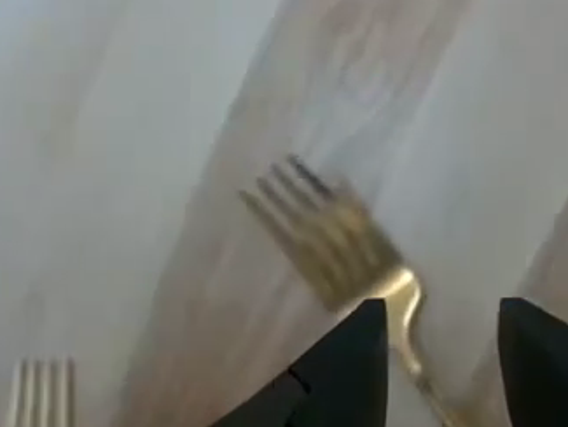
Q: what is distance between the spot at 144,184 and the gold fork at 350,272
A rough figure will do.
A: 7 centimetres
Q: From the camera's point of view, is the gold fork at 350,272 more than 40 centimetres away?
A: No
Q: What distance is the spot at 334,69 from the camera at? A rough figure will do.
A: 15 centimetres
Q: Measure how far the spot at 432,405 and the spot at 268,375 are from each other. A rough figure will do.
A: 5 centimetres
Q: camera to the spot at 168,65 distance pls
A rough figure will do.
A: 17 centimetres
Q: what is distance between the spot at 168,65 and the spot at 334,69
A rough figure will do.
A: 5 centimetres
Q: distance camera the spot at 144,184
A rough figure will do.
A: 17 centimetres
